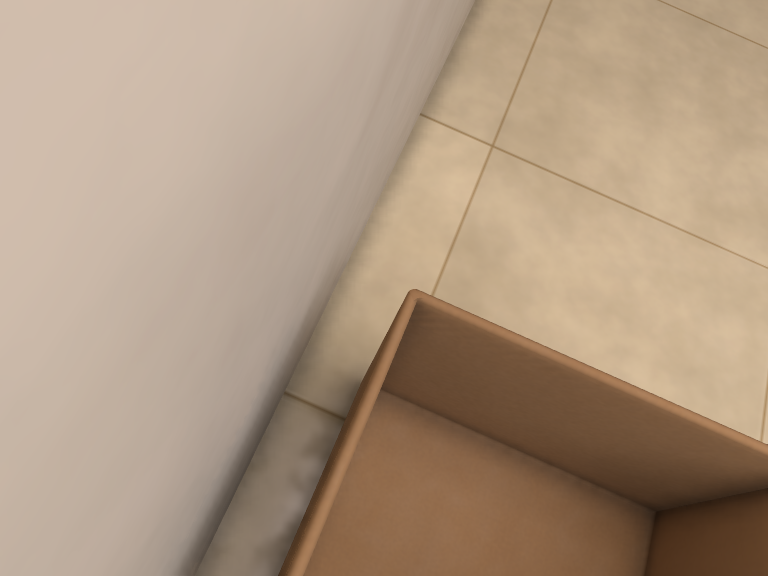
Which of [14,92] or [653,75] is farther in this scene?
[653,75]

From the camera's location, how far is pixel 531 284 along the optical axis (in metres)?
1.152

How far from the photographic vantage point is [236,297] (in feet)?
1.263

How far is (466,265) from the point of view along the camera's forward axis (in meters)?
1.144

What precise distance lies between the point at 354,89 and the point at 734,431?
22.01 inches

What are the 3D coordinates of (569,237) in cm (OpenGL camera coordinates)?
(33.8, 9.2, -120.8)

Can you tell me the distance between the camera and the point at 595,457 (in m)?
0.912

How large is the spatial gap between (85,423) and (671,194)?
50.14 inches

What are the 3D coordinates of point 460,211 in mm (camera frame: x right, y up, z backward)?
(137, 137, -1188)

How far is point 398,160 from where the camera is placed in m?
1.210

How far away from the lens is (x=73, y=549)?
285 millimetres

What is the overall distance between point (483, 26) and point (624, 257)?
1.884ft

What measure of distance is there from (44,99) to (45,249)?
0.131 ft

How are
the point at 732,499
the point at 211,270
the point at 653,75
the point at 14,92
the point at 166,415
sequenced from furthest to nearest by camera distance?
the point at 653,75
the point at 732,499
the point at 166,415
the point at 211,270
the point at 14,92

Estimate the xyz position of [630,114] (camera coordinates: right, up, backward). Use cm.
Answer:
(50.7, 35.7, -136.5)

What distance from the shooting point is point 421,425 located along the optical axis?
0.998 meters

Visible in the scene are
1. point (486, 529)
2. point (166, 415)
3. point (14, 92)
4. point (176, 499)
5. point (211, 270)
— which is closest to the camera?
point (14, 92)

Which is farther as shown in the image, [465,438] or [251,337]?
[465,438]

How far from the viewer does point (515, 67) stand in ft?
4.466

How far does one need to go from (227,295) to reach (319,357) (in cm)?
67.5

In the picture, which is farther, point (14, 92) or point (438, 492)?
point (438, 492)

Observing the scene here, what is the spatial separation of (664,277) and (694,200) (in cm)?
20.1

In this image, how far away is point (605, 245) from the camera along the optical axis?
3.986ft
